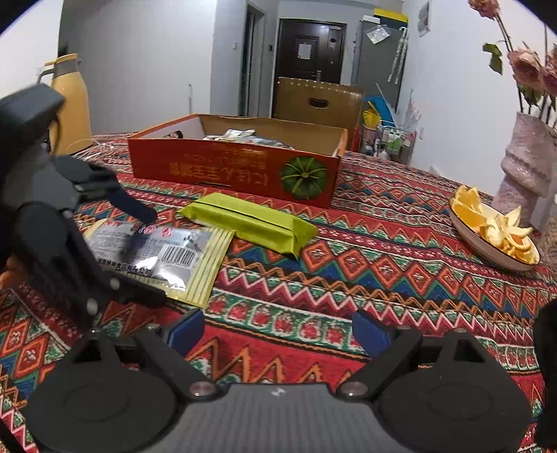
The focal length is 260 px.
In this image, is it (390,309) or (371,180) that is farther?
(371,180)

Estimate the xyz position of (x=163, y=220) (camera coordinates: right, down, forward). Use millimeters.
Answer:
(-135, -36, 278)

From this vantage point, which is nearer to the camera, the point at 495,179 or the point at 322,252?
the point at 322,252

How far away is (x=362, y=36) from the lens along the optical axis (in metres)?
1.96

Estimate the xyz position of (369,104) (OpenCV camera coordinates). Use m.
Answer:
(0.921, -1.504, 2.236)

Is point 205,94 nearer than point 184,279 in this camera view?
No

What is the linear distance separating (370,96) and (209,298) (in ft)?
9.77

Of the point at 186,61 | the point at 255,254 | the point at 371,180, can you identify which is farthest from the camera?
the point at 186,61

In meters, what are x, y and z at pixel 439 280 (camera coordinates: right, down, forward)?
(0.163, 0.030, 0.229)

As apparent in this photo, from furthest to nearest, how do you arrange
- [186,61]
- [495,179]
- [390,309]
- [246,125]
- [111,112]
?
[111,112] → [186,61] → [495,179] → [246,125] → [390,309]

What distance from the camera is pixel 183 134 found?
0.47m

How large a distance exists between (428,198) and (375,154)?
1.74 m

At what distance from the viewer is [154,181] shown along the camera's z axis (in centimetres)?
36.5

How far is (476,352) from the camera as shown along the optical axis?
2.53 inches

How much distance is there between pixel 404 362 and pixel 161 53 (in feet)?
11.12

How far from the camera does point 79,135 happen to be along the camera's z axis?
1.715ft

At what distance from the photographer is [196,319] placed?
0.12 metres

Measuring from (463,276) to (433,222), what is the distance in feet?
0.39

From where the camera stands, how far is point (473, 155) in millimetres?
775

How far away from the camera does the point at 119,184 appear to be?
0.691 ft

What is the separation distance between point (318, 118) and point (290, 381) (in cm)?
114.1

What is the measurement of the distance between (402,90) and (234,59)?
204.3cm

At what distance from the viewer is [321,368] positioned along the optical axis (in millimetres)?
155
